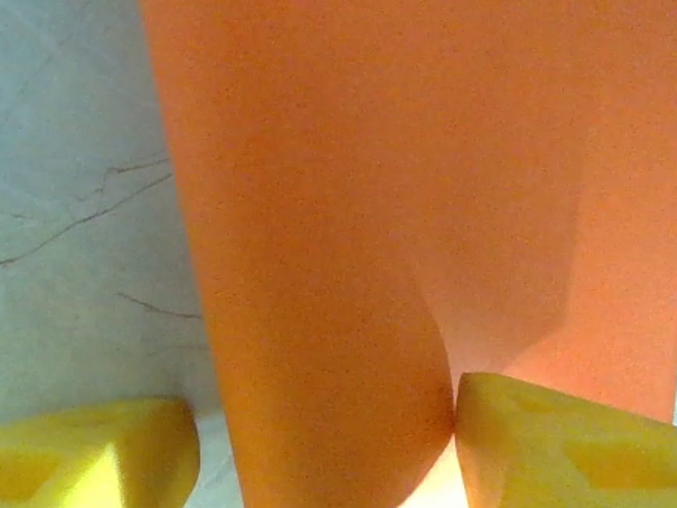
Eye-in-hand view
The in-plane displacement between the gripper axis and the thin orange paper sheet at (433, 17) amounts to 16 millimetres right and 56 millimetres up.
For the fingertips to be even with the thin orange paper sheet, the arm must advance 13 millimetres.
